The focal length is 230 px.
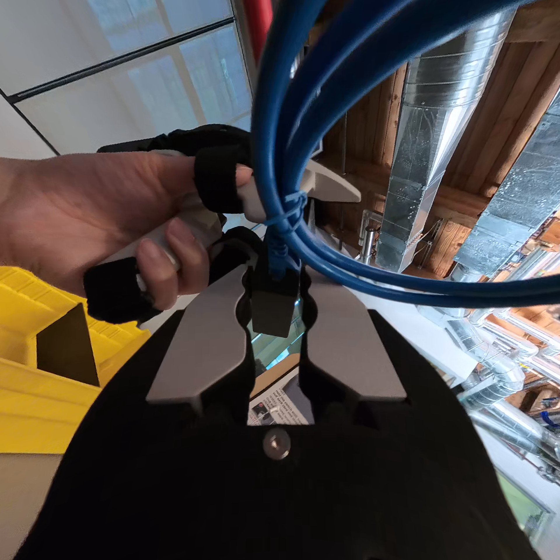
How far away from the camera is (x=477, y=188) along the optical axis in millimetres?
2193

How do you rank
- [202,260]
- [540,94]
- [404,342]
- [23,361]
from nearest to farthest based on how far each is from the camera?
1. [404,342]
2. [202,260]
3. [23,361]
4. [540,94]

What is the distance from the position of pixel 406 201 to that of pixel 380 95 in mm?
1191

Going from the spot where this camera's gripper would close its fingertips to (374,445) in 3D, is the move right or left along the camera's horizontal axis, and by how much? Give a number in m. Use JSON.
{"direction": "right", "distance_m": 0.022}

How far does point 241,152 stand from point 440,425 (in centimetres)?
14.7

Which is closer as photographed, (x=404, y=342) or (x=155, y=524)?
(x=155, y=524)

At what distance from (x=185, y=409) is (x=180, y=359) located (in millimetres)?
17

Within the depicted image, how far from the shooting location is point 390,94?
2.243 meters

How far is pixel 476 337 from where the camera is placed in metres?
2.381

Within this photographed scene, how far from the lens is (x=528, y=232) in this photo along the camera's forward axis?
1568 mm

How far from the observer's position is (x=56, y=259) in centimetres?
11.3

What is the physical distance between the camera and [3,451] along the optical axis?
9.03 inches

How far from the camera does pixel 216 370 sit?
0.230 ft

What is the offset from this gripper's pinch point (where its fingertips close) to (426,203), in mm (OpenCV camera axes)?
(1265, -654, 1884)

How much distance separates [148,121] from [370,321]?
2.970 metres

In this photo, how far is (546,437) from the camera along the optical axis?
8.032 ft

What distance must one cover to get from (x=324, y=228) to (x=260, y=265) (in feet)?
13.529

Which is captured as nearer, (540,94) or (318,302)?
(318,302)

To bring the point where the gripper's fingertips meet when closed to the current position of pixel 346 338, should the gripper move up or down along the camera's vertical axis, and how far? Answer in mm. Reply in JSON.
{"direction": "down", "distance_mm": 27}

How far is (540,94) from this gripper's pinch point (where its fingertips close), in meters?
2.579

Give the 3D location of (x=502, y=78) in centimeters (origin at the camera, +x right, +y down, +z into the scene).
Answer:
(157.2, -142.1, 166.0)

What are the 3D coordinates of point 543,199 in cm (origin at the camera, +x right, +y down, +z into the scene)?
(158.4, -48.3, 141.2)

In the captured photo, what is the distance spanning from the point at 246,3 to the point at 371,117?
309.8 cm

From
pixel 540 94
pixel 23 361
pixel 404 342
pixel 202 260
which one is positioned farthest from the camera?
pixel 540 94

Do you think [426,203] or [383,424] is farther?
[426,203]

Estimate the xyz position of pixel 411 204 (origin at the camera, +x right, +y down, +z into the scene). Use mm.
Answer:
(1124, -642, 2000)

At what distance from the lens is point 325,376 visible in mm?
68
